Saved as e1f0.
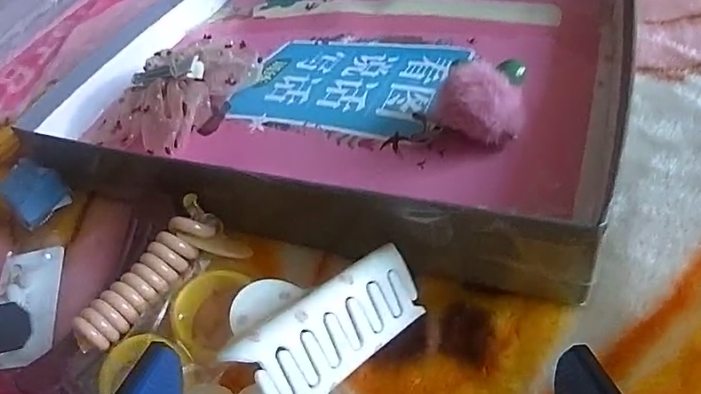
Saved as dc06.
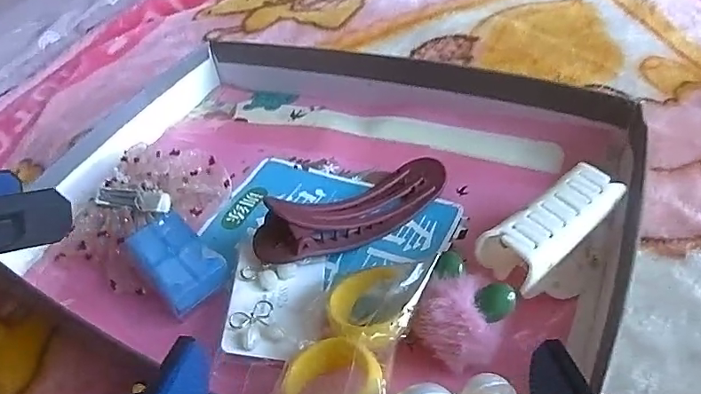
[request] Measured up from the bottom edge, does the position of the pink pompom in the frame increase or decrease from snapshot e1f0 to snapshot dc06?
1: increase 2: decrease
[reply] 2
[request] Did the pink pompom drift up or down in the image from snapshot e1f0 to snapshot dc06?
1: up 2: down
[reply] 2
